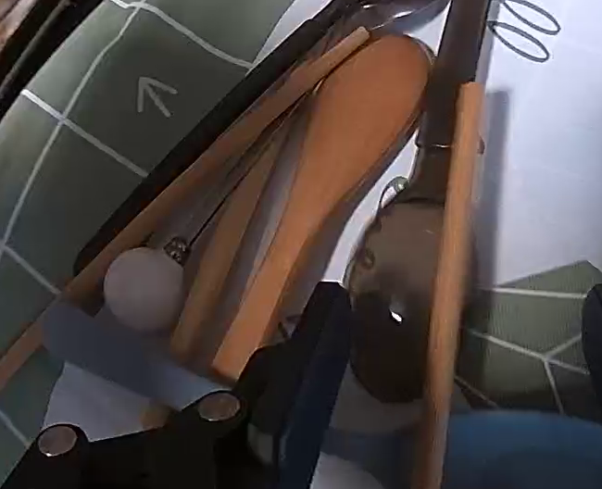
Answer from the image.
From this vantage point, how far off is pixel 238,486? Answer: About 0.078 m
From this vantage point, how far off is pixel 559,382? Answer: About 0.116 m
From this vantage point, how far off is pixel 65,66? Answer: About 0.185 m
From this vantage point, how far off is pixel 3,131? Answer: About 0.185 m
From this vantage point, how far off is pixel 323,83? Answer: About 0.157 m
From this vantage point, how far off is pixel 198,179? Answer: About 0.162 m
